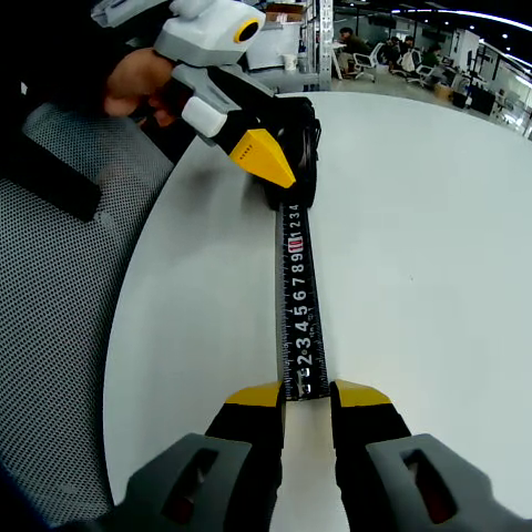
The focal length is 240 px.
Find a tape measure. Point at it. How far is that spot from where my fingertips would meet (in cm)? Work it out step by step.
Where the fingertips would meet: pixel (308, 378), depth: about 12.5 cm
Tape measure: pixel (304, 362), depth: about 11.7 cm
Ahead = object depth - fingertip depth = 11.7 - 12.5 = -0.8 cm
Right of the fingertips: about -0.2 cm
Down from the fingertips: about -1.4 cm
Distance = sqrt(ahead^2 + right^2 + down^2) = sqrt((-0.8)^2 + (-0.2)^2 + (-1.4)^2) = 1.6 cm
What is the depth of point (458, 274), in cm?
16.3
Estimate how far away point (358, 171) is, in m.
0.234
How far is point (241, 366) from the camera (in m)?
0.134
